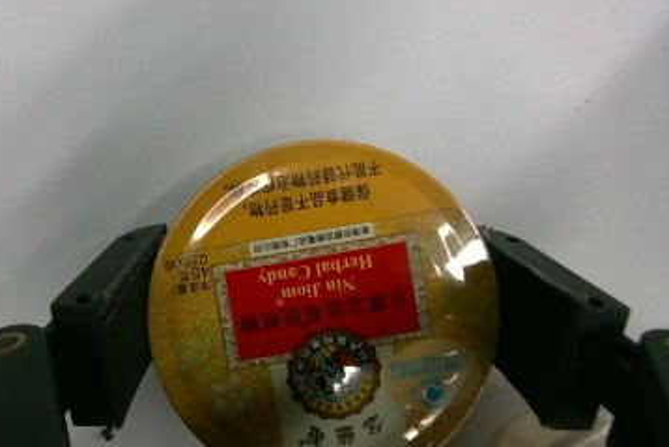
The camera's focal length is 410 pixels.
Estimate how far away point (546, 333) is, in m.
0.068
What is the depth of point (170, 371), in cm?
7.0
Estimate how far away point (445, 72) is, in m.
0.102
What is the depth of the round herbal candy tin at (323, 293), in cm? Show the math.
Real size ≈ 6.0 cm
Endpoints: (150, 293), (496, 293)
Apparent size = 496 - 150 = 346 px
Depth = focal length * real size / apparent size = 410 * 6.0 / 346 = 7.1 cm
